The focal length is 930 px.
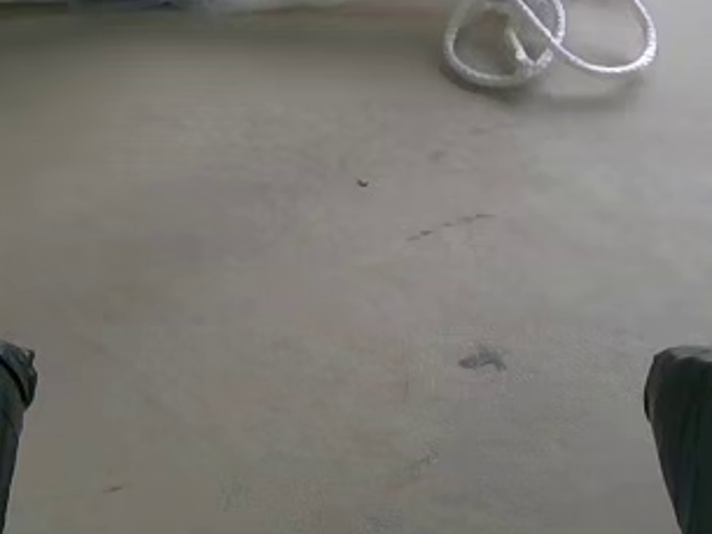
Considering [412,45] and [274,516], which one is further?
[412,45]

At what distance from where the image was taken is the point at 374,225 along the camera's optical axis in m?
0.20

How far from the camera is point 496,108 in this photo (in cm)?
22.3

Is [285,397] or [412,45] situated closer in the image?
[285,397]

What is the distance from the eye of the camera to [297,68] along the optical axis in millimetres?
233

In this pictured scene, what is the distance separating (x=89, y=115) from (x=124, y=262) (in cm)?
5.1

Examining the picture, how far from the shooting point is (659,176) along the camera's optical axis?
8.16 inches

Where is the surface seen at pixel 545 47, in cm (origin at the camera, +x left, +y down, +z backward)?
(-4.5, -5.3, -23.2)

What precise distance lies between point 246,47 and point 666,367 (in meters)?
0.16

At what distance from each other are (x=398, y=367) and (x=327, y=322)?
16mm

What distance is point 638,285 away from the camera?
0.18m

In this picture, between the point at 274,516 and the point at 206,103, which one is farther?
the point at 206,103

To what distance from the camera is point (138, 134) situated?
214mm

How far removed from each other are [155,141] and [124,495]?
94mm

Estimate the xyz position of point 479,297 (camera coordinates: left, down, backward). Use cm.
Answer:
(-2.3, 0.6, -18.2)

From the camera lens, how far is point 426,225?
0.20m

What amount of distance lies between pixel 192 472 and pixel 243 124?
94 millimetres

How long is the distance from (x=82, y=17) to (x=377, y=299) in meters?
0.13

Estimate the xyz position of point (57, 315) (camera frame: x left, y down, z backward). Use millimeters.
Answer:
(59, 10, -176)

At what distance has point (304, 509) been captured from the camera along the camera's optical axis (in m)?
0.15

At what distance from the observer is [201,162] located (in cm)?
20.9
